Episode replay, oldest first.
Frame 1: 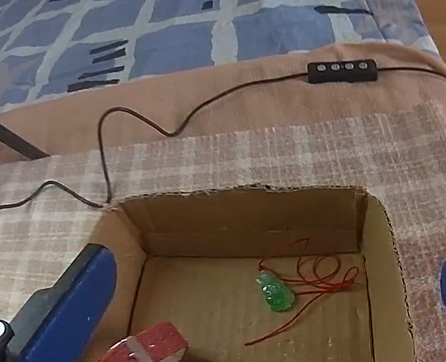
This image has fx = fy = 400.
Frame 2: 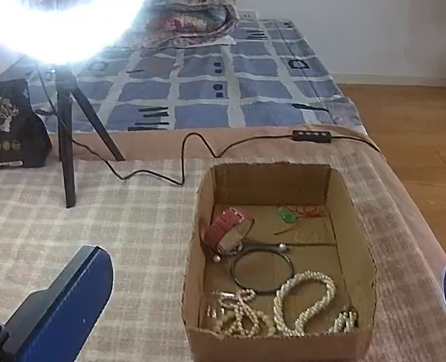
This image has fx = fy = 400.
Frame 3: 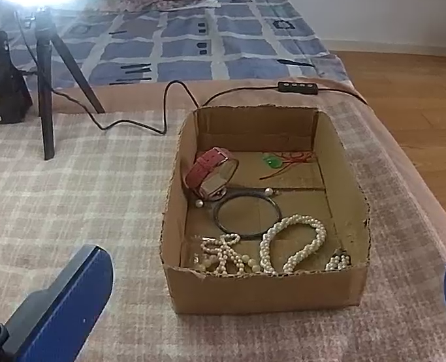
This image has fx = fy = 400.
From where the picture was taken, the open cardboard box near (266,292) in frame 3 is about 303 mm away.
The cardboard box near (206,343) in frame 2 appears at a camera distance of 325 mm.
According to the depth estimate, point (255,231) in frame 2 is 503 mm from the camera.
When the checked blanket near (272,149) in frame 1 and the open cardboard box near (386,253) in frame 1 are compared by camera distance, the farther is the checked blanket.
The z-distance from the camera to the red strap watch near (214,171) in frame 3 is 413 mm.
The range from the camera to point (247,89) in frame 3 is 681 mm.
